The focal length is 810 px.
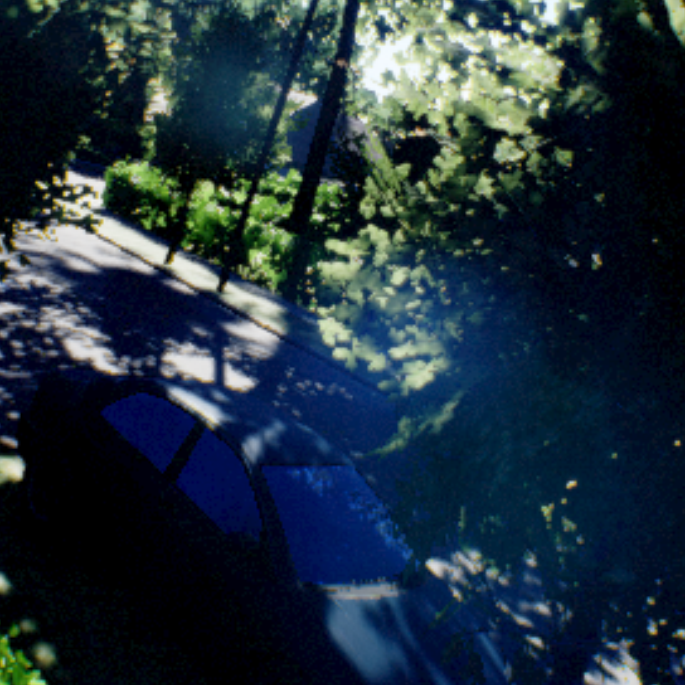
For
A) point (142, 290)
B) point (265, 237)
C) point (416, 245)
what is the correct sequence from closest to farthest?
point (416, 245) < point (142, 290) < point (265, 237)

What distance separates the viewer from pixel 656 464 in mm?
3369

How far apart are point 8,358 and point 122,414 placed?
506 cm

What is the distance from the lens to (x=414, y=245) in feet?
10.6

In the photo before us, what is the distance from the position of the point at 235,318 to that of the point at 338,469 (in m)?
12.1

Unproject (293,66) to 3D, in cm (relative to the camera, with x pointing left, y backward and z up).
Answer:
(123, -1922, 693)

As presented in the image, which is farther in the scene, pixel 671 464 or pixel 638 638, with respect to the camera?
pixel 671 464

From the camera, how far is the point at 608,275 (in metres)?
3.40

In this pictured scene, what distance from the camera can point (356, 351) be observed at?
4402 mm

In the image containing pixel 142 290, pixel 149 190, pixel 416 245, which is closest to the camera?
pixel 416 245

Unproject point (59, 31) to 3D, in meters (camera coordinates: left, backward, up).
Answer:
(3.00, -7.97, 3.29)

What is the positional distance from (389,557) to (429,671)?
1.07m

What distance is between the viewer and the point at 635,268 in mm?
3374

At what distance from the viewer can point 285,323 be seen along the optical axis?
63.8ft

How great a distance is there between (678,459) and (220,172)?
63.1 feet

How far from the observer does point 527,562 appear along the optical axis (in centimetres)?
1076

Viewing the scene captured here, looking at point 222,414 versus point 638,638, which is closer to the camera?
point 638,638

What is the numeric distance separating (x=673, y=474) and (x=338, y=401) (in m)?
11.7

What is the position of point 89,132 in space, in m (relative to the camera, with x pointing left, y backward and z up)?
(2.52, -7.68, 2.11)

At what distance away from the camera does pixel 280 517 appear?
237 inches

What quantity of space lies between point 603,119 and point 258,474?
149 inches

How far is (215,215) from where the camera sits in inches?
970

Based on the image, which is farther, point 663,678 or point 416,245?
point 663,678
